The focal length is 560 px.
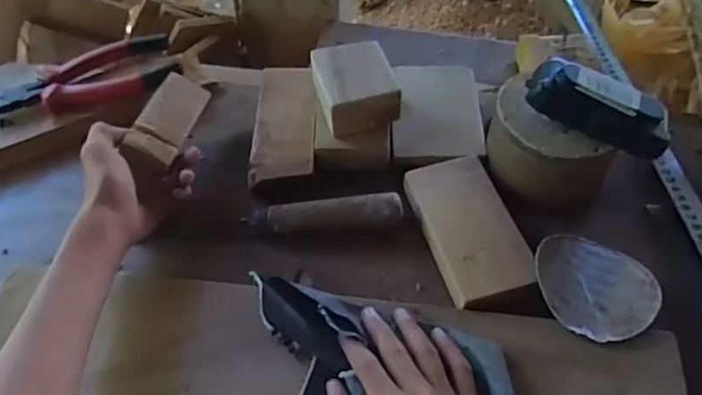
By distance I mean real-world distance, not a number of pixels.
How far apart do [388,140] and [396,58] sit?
11.14 inches

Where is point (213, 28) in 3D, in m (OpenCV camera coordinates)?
(-0.189, -0.233, 0.746)

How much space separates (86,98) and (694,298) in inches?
21.38

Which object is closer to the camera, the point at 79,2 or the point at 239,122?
the point at 239,122

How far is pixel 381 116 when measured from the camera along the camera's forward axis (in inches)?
18.76

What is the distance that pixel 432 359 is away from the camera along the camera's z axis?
1.219ft

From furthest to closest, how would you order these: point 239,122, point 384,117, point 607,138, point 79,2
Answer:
1. point 79,2
2. point 239,122
3. point 384,117
4. point 607,138

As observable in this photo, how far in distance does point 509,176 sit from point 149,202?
307 millimetres

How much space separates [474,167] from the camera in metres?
0.486

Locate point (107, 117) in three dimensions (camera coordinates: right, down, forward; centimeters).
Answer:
(-23.8, -7.9, 53.0)

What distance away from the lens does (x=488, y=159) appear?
0.499 meters

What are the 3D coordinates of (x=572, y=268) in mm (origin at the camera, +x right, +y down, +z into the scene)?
(171, 54, 443)

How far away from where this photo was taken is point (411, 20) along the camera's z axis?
7.255ft

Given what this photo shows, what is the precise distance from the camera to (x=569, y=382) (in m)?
0.386

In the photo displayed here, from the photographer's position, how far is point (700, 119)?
546mm

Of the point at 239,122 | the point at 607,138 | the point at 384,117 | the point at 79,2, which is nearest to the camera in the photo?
the point at 607,138

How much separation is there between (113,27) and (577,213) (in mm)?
552

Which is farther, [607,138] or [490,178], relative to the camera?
[490,178]

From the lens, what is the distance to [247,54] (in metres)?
0.876

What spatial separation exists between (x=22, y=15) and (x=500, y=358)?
61.9 centimetres

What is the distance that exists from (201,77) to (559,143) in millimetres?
356

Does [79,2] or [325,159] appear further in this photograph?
[79,2]

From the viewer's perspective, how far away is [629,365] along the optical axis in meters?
0.394
